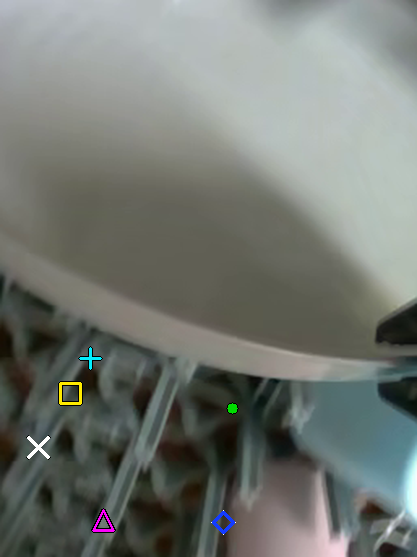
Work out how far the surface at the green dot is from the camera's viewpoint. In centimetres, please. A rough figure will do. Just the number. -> 31
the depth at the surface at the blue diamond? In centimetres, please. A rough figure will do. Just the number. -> 30
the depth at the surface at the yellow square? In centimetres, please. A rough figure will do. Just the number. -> 33
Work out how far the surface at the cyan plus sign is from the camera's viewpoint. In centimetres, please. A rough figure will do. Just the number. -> 31
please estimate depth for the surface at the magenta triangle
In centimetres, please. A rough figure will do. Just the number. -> 34
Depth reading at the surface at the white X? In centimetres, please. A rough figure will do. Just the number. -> 34
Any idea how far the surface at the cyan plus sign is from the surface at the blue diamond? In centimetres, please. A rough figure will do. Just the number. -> 13
